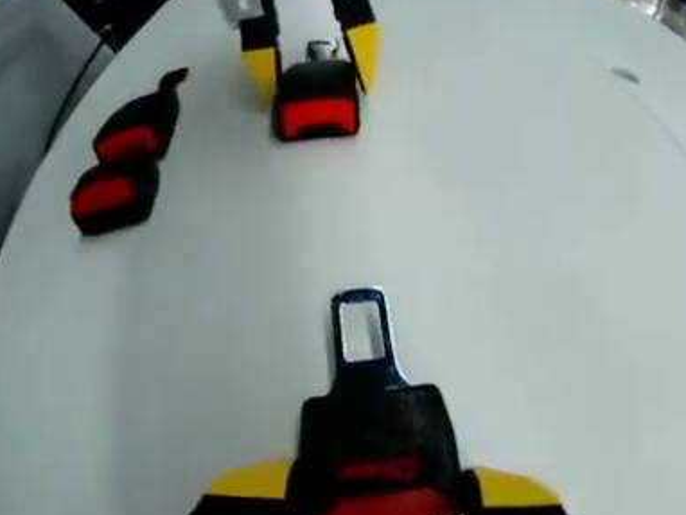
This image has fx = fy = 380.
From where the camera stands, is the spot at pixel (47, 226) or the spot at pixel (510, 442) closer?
The spot at pixel (510, 442)
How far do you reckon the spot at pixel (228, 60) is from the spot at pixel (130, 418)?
12.6 inches
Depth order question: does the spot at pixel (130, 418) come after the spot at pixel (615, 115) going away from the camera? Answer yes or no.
No
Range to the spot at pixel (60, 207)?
8.6 inches
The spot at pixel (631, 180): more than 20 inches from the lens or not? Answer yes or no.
No
